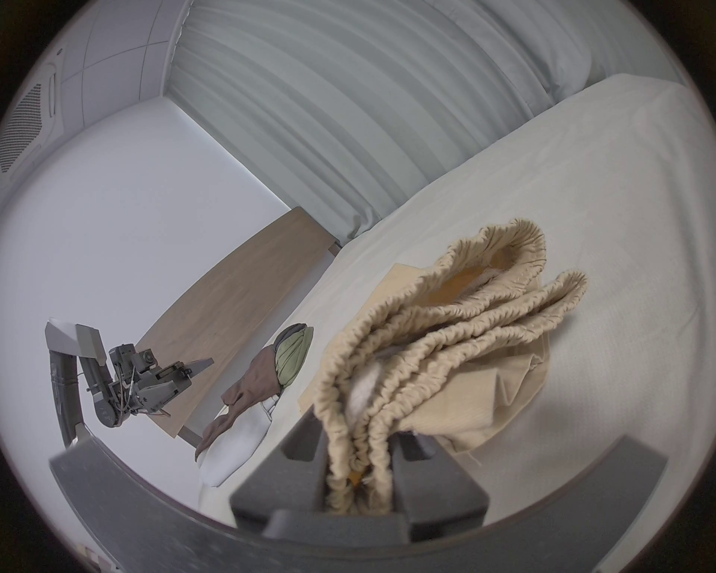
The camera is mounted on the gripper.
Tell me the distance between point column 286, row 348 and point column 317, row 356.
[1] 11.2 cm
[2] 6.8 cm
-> [1]
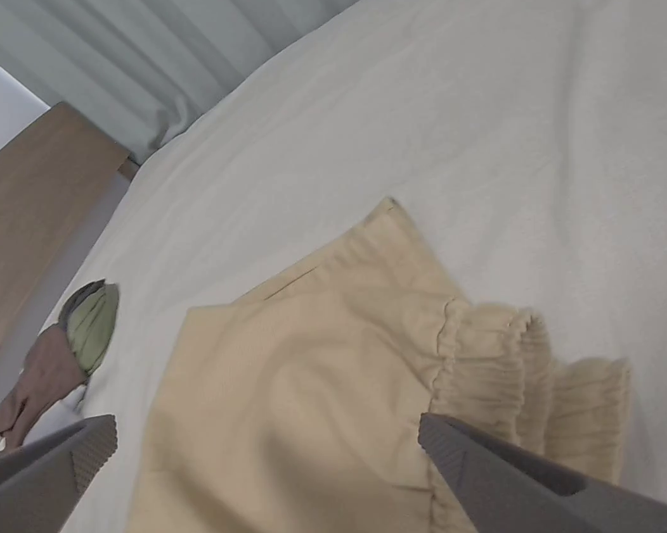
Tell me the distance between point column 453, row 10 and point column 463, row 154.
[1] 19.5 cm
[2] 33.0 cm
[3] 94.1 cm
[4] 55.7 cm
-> [2]
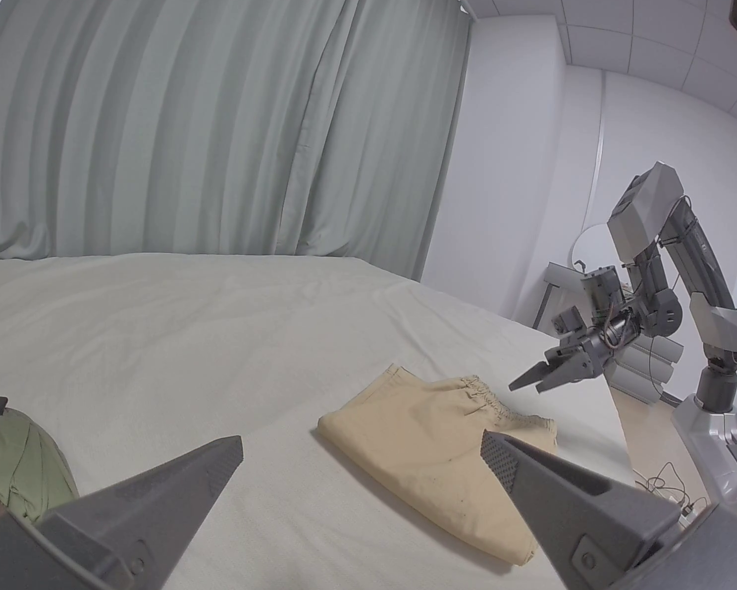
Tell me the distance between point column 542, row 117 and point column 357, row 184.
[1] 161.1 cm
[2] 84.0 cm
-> [1]
